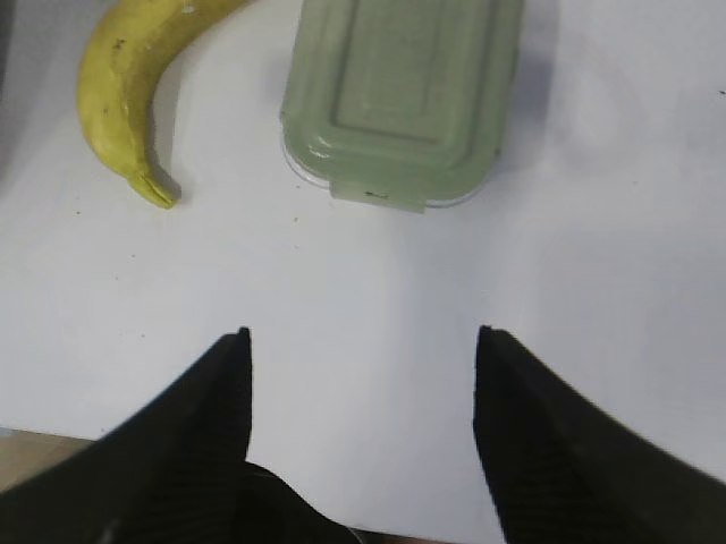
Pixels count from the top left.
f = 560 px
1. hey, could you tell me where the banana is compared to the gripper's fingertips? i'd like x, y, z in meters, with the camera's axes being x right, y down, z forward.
(-0.121, -0.136, 0.176)
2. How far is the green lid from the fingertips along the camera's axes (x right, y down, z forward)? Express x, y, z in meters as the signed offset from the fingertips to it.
(0.014, -0.091, 0.136)
